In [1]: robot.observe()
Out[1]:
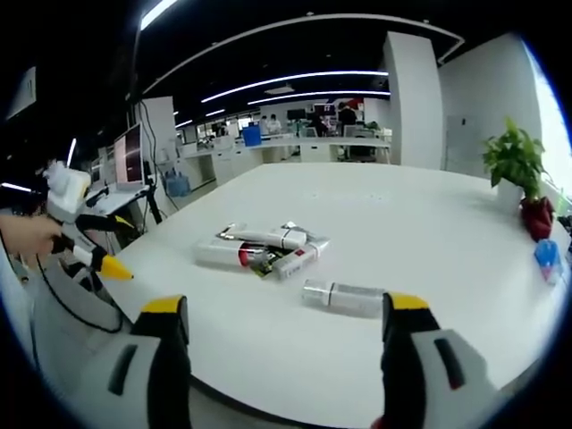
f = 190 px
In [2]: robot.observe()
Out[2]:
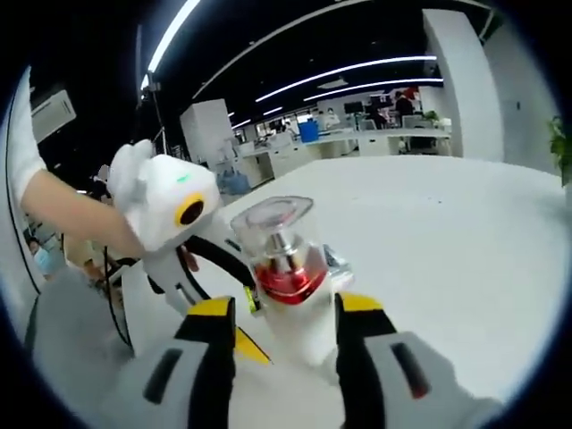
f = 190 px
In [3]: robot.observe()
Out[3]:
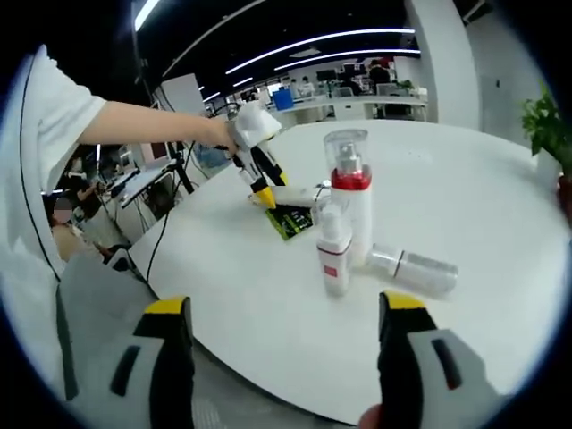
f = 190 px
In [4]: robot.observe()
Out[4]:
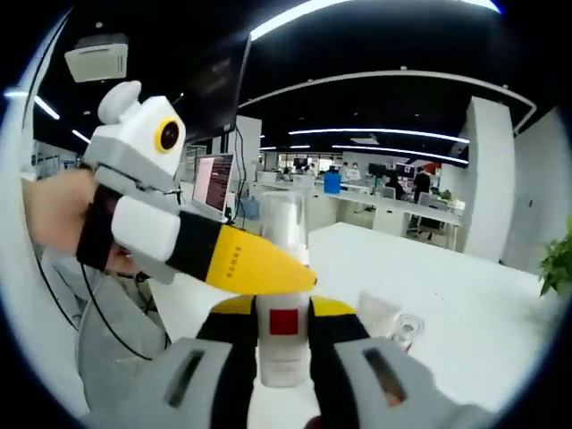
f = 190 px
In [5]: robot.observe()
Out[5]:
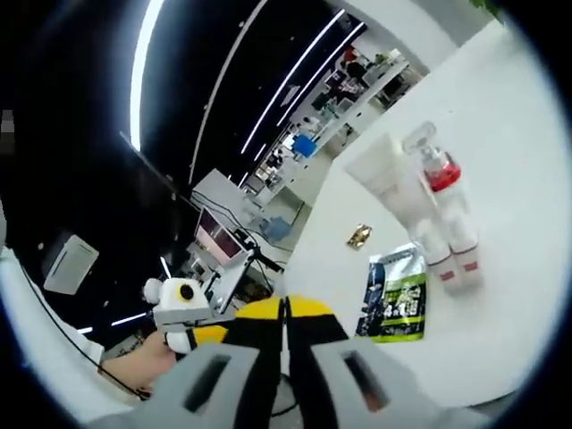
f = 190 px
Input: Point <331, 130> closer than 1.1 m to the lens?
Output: no
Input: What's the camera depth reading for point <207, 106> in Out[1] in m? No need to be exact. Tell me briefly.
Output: 4.82 m or so.
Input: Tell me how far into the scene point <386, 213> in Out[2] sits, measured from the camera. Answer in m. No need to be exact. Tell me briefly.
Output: Somewhere near 0.37 m.
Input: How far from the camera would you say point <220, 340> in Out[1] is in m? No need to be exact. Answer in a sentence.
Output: It's roughly 0.20 m from the lens.
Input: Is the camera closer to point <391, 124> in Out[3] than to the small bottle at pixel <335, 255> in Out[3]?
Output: no
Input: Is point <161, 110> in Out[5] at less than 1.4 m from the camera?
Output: no
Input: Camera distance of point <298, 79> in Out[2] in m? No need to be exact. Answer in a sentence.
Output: Its depth is about 4.05 m.
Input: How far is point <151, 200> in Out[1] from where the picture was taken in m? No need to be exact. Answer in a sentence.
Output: Its depth is about 0.68 m.
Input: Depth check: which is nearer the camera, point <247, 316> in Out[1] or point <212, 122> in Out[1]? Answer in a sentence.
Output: Pretty sure it's point <247, 316> in Out[1].
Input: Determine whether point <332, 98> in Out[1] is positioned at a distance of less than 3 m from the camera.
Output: no
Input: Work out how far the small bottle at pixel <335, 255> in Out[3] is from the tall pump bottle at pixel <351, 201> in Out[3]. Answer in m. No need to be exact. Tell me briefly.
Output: Around 0.05 m.
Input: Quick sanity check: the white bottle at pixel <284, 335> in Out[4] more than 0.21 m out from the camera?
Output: no
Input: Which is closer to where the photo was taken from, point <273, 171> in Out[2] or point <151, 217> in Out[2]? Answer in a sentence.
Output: I'd say point <151, 217> in Out[2].
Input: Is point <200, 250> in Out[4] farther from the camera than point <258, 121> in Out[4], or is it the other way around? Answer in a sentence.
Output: That's point <258, 121> in Out[4].
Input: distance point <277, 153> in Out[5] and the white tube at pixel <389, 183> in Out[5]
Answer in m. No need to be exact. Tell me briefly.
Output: Somewhere around 5.79 m.
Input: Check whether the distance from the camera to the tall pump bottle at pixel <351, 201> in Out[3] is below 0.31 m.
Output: yes
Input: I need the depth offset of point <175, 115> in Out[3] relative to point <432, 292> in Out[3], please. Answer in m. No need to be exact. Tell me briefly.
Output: Roughly 0.11 m.
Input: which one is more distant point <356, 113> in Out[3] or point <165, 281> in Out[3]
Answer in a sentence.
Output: The more distant is point <356, 113> in Out[3].
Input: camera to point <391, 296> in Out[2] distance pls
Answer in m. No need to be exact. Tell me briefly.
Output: Estimated at 0.19 m.
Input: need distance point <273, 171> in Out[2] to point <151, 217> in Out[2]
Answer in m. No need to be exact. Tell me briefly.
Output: About 3.07 m.
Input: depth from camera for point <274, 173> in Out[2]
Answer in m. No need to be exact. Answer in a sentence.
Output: It's about 3.11 m away.
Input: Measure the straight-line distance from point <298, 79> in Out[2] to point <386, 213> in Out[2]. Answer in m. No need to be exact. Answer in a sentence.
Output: My estimate is 5.14 m.
